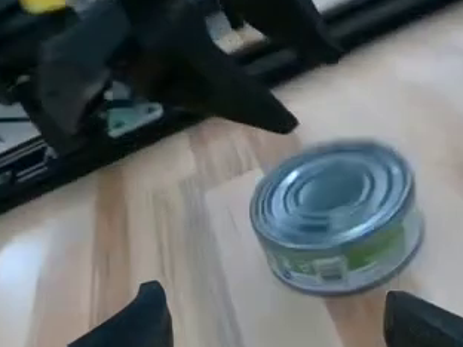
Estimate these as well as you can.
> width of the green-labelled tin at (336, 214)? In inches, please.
2.9 inches
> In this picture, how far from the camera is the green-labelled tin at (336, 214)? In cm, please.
22.4 centimeters
